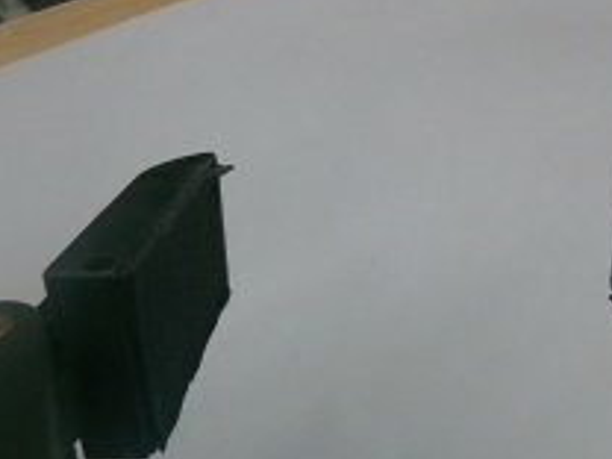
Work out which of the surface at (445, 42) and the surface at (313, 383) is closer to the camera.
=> Should be the surface at (313, 383).
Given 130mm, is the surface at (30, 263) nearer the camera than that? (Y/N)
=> N.
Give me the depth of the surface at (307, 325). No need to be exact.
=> I'd estimate 229mm.
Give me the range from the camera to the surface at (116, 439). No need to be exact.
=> It's roughly 82mm from the lens.
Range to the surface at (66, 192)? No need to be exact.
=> Looks like 285mm.
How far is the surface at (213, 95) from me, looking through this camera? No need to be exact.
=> Estimated at 323mm.
